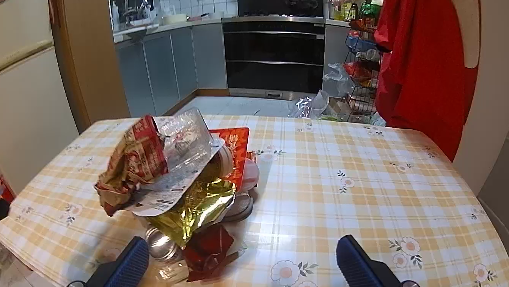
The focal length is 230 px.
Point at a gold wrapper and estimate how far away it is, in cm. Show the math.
Location: (210, 195)
Edge pixels: (184, 194), (209, 223)
Apparent span = sqrt((209 - 184)^2 + (223 - 194)^2) = 38 px
True span ≈ 4.6 cm
Depth = focal length * true span / apparent span = 230 * 4.6 / 38 = 27.8 cm
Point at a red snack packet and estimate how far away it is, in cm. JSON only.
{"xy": [208, 246], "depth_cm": 26.2}
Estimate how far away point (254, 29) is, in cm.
175.8
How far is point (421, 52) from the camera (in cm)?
44.0
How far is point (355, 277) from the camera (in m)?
0.091
